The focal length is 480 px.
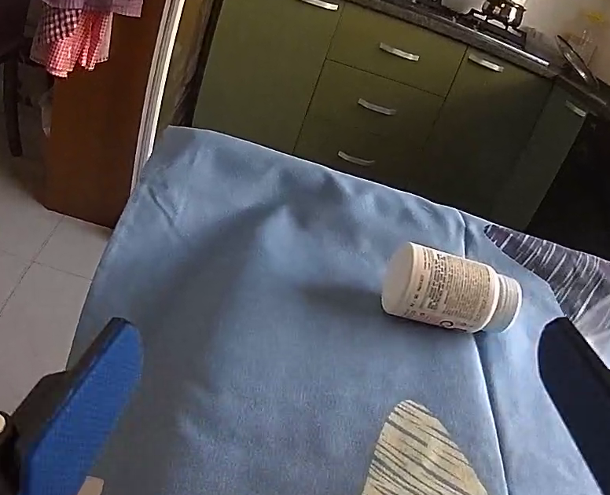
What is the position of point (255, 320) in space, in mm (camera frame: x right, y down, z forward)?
(-28, 41, 268)

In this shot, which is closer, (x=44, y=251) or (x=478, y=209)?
(x=44, y=251)

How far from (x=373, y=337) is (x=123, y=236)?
0.17 m

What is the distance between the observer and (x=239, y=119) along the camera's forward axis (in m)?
1.74

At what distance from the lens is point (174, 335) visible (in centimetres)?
24.6

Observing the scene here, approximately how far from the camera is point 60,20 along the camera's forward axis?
0.90 m

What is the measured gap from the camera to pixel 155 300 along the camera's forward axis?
267 mm

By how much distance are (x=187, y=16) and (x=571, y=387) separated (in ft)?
4.33

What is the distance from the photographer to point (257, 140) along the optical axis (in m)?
1.79

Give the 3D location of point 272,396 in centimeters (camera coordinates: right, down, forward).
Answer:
(-1.6, 7.3, 23.0)

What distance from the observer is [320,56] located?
1591 millimetres

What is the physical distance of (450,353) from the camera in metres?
0.29

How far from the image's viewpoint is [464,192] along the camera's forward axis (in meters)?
1.91

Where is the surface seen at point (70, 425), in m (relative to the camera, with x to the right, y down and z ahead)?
(-0.045, 0.035, 0.081)

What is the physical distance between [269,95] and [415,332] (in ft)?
4.99

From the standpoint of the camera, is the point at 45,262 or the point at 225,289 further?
the point at 45,262

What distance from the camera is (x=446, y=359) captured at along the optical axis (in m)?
0.28

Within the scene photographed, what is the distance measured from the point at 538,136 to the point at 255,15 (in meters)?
1.15

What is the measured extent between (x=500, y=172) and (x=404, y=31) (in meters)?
0.72

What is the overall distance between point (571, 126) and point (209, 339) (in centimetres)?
164.8

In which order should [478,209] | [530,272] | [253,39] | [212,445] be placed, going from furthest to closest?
1. [478,209]
2. [253,39]
3. [530,272]
4. [212,445]

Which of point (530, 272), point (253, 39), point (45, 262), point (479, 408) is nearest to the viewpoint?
point (479, 408)

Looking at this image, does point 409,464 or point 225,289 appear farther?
point 225,289
